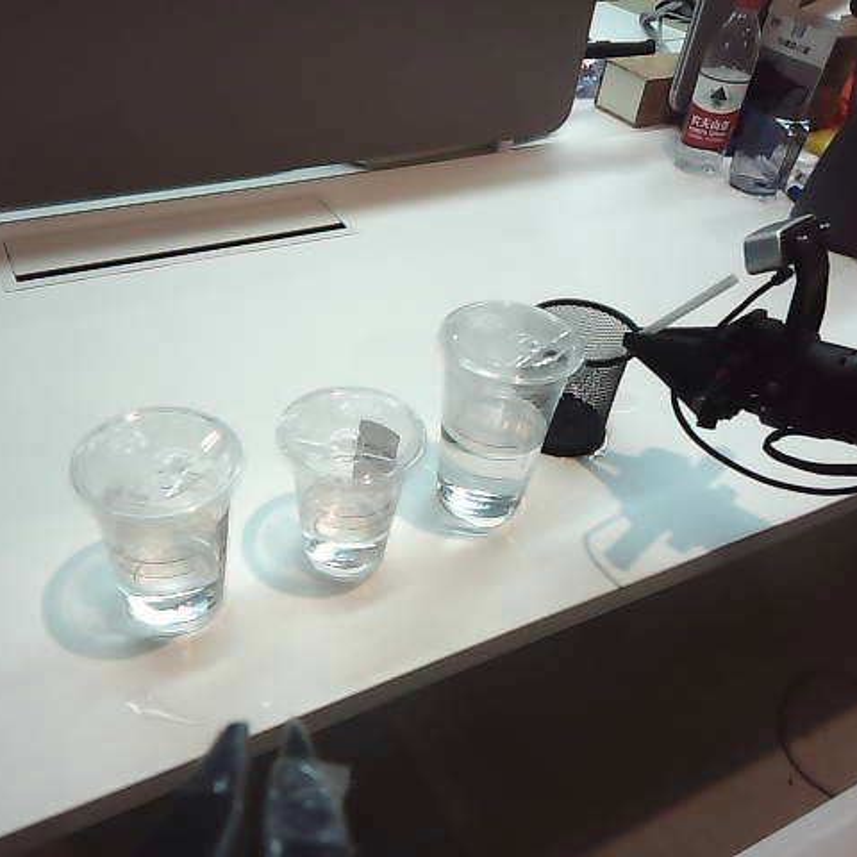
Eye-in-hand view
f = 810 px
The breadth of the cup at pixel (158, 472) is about 8.0 centimetres.
